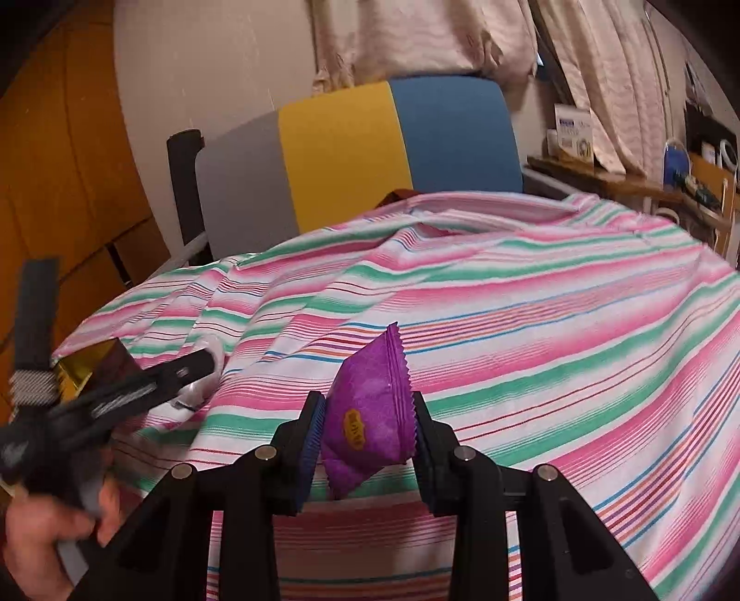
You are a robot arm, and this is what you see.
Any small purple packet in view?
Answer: Yep
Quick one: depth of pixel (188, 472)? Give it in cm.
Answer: 6.2 cm
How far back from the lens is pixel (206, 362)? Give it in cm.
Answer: 17.2 cm
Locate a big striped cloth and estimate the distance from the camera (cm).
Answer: (531, 300), 22.5 cm
